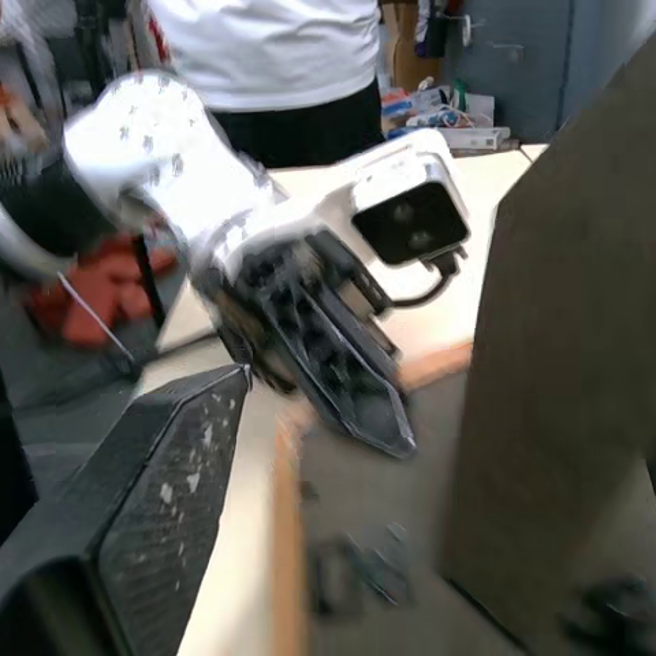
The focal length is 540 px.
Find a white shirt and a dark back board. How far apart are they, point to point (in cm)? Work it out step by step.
White shirt: at (252, 55), depth ≈ 79.6 cm
Dark back board: at (629, 235), depth ≈ 8.4 cm
Gap in the image plane ≈ 46.6 cm
Depth gap = 79.6 − 8.4 = 71.2 cm
Straight-line distance = √(gap in the image plane² + depth gap²) = √(46.6² + 71.2²) = 85.1 cm
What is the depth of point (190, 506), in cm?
7.3
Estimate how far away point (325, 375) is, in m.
0.172
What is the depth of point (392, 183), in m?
0.209
